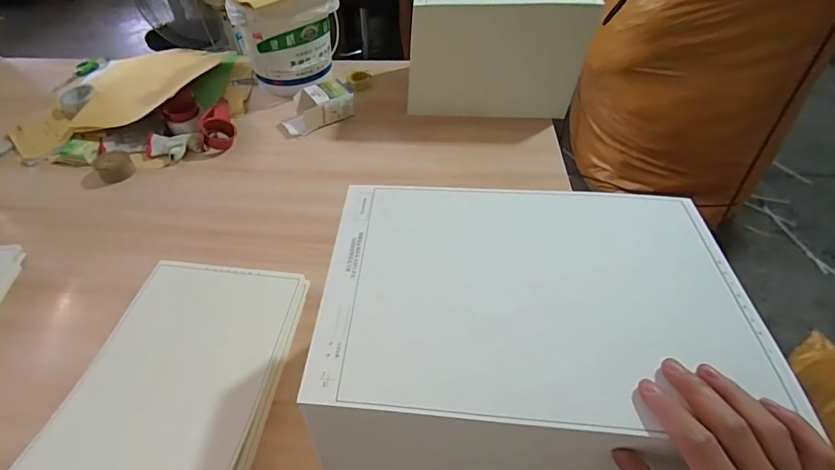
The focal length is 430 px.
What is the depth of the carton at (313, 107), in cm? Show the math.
Edge pixels: (282, 123), (353, 94)
True size ≈ 18.5 cm
Size in the image = √((353 - 282)² + (123 - 94)²) = 77 px
Distance from the camera = focal length × true size / size in the image = 430 × 18.5 / 77 = 103.3 cm
